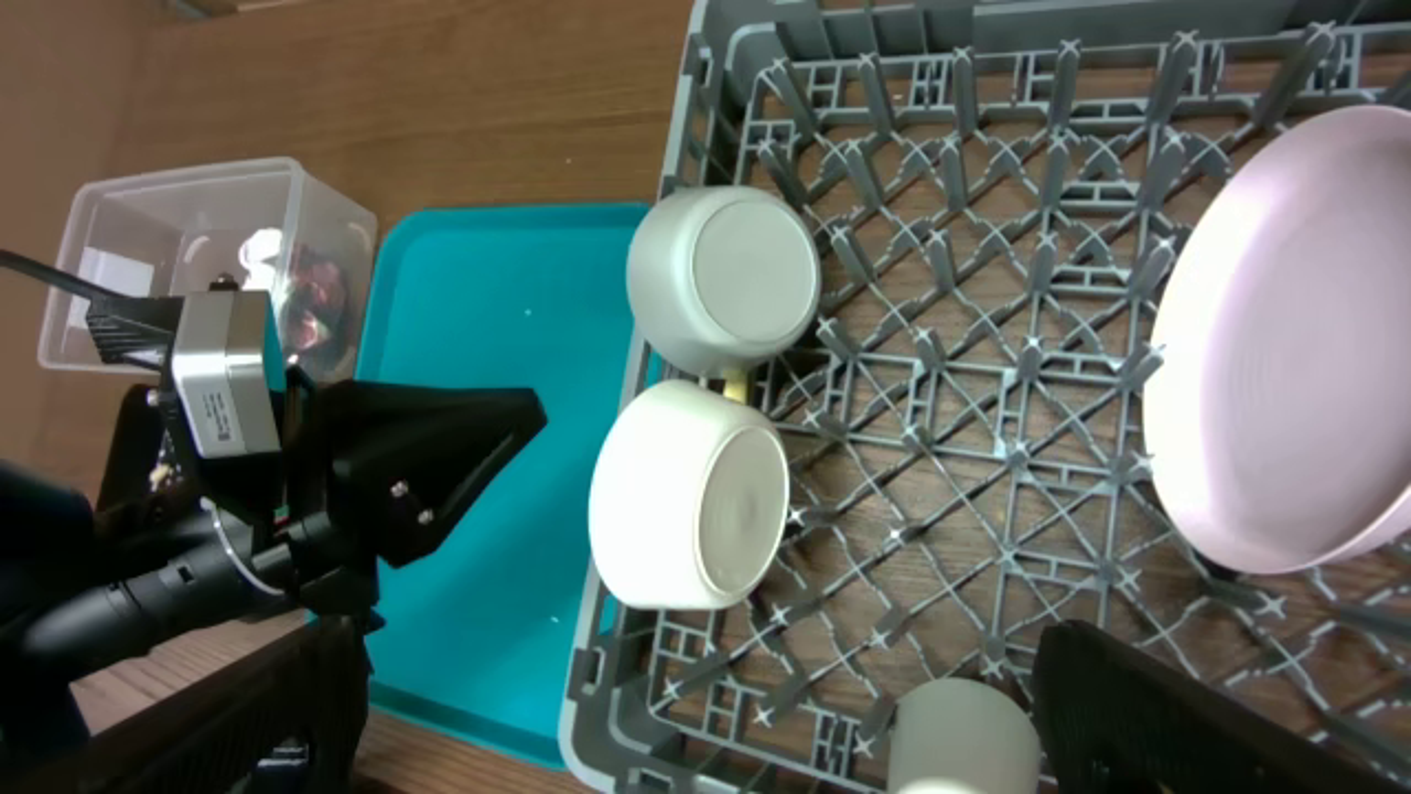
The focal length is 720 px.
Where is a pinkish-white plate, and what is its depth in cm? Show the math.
Pixel: (1275, 406)
Endpoints: (1276, 140), (1276, 572)
Apparent size = 572 − 140 = 432 px
True size ≈ 18.4 cm
Distance from the camera = focal length × true size ÷ apparent size = 720 × 18.4 ÷ 432 = 30.7 cm
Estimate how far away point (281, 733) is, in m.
0.077
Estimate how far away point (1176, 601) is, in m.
0.370
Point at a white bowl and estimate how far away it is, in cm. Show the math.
Pixel: (688, 499)
Endpoints: (688, 382), (688, 607)
Apparent size = 607 − 382 = 225 px
True size ≈ 11.6 cm
Distance from the camera = focal length × true size ÷ apparent size = 720 × 11.6 ÷ 225 = 37.1 cm
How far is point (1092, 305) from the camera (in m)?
0.414
